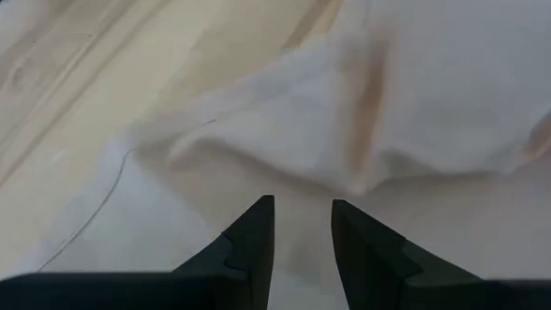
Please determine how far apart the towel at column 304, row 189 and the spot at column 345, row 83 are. 53mm
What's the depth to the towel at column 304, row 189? 133mm
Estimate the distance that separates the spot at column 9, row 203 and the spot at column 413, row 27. 203mm
